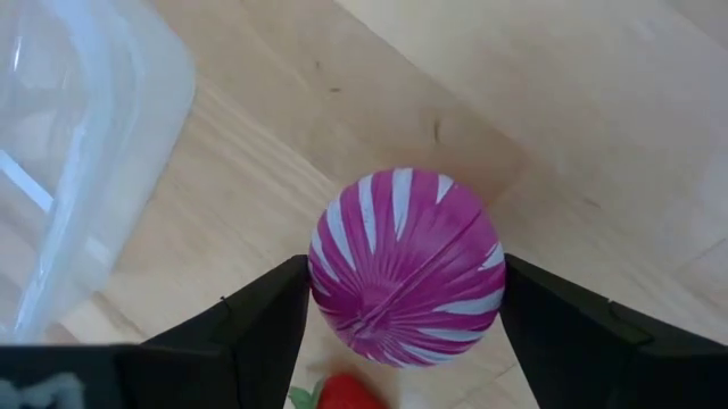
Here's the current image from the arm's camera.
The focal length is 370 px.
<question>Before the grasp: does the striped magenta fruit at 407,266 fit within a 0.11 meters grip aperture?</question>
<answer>Yes</answer>
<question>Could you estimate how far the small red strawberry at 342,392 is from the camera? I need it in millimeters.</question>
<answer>144</answer>
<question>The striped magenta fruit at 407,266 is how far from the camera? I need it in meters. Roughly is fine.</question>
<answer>0.09</answer>
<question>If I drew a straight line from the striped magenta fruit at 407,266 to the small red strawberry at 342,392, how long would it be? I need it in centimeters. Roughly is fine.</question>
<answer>8</answer>
